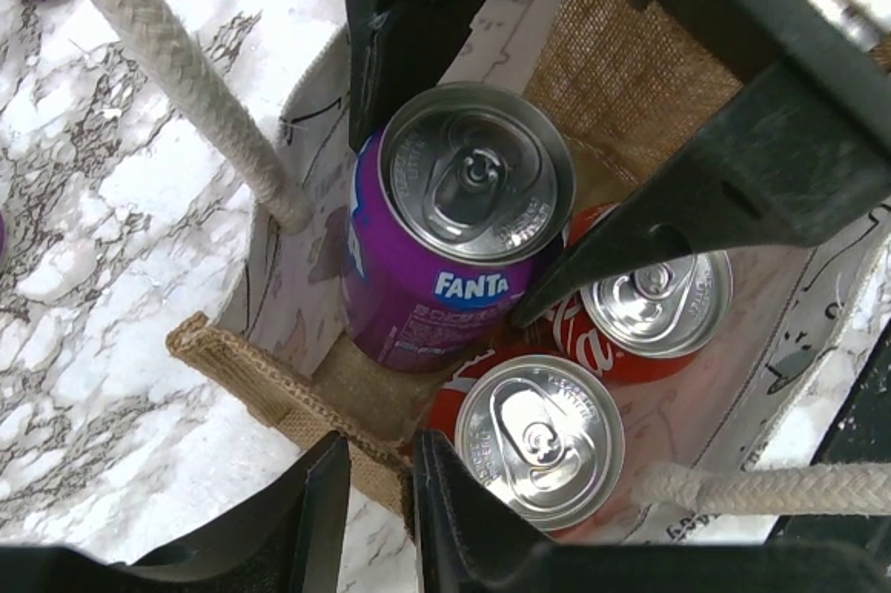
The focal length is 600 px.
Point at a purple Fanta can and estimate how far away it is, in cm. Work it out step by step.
Position in the image: (463, 188)
Edges: (361, 154), (522, 292)
Apparent size = √((522 − 361)² + (292 − 154)²) = 212 px
True size ≈ 5.8 cm
Distance = focal length × true size ÷ apparent size = 600 × 5.8 ÷ 212 = 16.4 cm
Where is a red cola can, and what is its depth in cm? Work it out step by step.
Position in the image: (638, 326)
Edges: (559, 350), (730, 300)
Apparent size = √((730 − 559)² + (350 − 300)²) = 178 px
True size ≈ 5.7 cm
Distance = focal length × true size ÷ apparent size = 600 × 5.7 ÷ 178 = 19.2 cm
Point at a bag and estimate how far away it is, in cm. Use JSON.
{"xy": [627, 85], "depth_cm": 23.5}
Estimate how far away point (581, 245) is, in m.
0.138
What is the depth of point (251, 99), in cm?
30.8
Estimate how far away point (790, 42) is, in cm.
7.1
